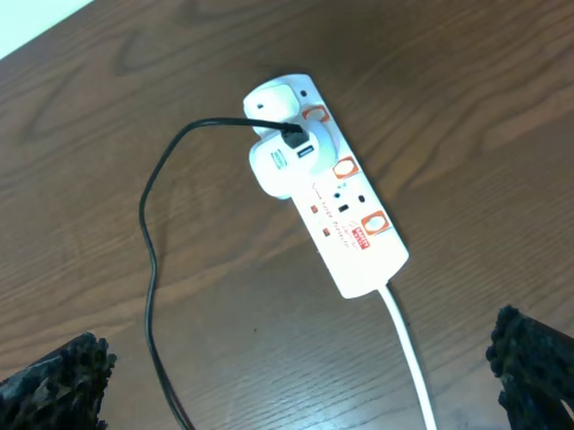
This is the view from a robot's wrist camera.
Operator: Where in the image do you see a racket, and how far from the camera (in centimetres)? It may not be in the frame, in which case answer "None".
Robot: None
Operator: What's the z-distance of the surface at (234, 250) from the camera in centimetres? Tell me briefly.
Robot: It's 37.0cm away.
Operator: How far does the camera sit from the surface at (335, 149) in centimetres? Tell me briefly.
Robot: 31.2cm or so.
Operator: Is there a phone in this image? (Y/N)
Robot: N
